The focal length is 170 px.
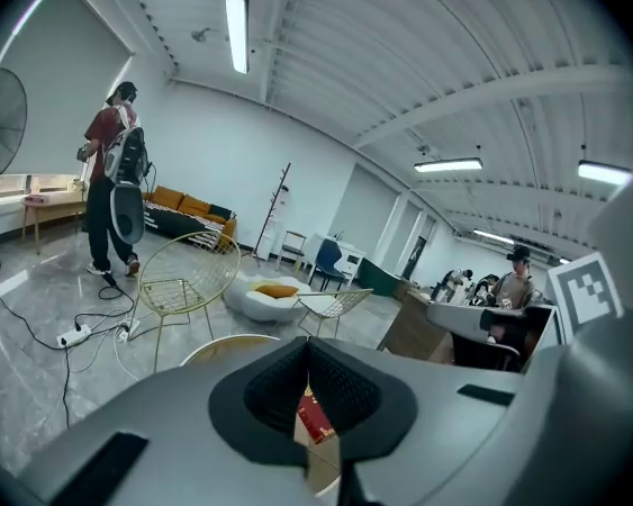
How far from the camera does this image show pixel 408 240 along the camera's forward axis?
170.27 inches

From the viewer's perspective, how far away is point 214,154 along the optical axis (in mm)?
2472

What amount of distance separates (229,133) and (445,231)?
6222 mm

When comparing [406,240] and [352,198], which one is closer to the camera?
[352,198]

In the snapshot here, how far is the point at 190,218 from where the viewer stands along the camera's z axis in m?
2.209

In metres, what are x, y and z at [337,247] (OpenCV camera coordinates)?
(0.345, -0.081, 2.733)

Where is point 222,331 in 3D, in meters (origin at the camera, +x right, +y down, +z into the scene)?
(-0.701, 0.592, 1.105)

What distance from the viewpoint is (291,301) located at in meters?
1.349

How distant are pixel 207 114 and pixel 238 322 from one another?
348.5 centimetres

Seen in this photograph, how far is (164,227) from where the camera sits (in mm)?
2033

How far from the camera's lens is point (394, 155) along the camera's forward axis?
3.021 meters

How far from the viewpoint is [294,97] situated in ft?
7.432

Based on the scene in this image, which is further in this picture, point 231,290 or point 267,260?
point 267,260

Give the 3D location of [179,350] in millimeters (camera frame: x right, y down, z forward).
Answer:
(-834, 606, 780)

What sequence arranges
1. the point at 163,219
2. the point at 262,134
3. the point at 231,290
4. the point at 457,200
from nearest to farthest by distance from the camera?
the point at 231,290
the point at 163,219
the point at 262,134
the point at 457,200

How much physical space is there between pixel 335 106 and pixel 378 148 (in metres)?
1.259

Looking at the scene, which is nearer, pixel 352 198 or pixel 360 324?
pixel 360 324

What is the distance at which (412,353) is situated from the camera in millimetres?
1187

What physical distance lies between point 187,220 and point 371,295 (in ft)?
12.178

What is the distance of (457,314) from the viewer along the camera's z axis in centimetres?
14.5

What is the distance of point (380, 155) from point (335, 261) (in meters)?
2.476

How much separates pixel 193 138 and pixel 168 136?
52.5 cm

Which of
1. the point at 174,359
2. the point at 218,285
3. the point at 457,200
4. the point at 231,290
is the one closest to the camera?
the point at 174,359
